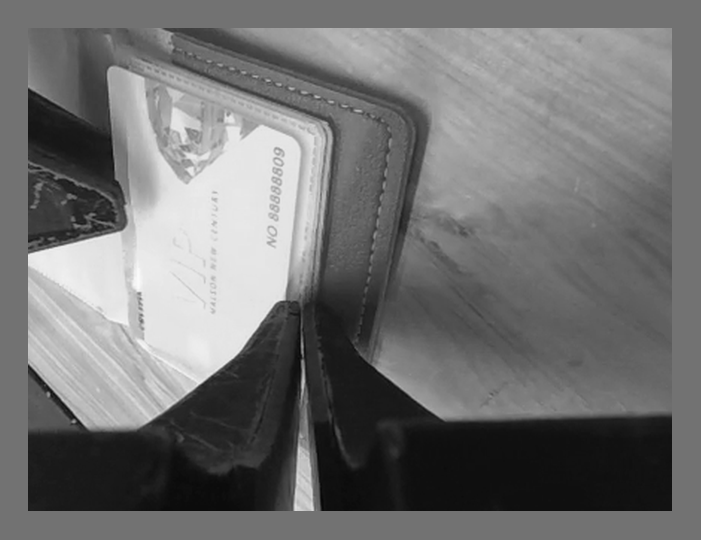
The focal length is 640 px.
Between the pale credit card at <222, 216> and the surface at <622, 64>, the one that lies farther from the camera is the pale credit card at <222, 216>.
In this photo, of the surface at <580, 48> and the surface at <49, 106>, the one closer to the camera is the surface at <580, 48>.
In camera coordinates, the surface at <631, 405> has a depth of 118 millimetres.
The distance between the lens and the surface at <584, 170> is 103 millimetres.
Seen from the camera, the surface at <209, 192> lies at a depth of 143 millimetres.
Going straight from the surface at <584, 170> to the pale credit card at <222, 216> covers 78 millimetres.
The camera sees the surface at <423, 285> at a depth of 133 millimetres.
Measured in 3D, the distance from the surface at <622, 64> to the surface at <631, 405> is 60 millimetres.
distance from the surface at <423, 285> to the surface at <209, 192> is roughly 52 millimetres
